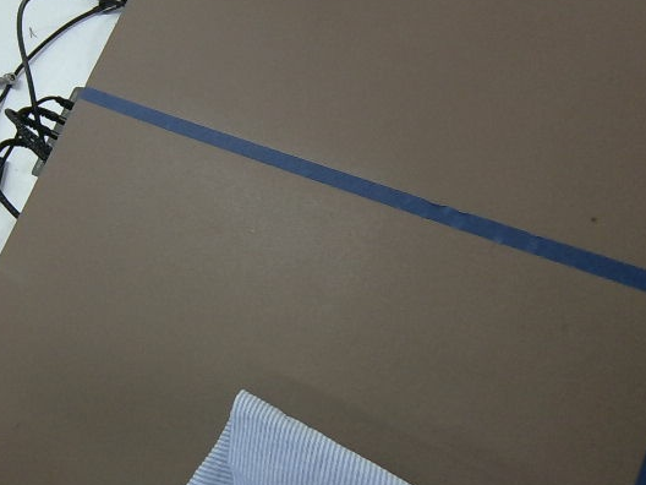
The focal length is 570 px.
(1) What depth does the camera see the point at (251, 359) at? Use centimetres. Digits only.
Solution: 31.1
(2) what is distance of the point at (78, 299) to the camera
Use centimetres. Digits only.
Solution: 35.6
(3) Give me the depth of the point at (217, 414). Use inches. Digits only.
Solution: 12.1
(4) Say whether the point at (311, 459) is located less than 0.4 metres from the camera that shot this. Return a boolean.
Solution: true
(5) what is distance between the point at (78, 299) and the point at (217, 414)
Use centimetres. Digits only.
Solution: 12.4
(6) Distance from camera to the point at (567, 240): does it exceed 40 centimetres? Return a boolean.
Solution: false
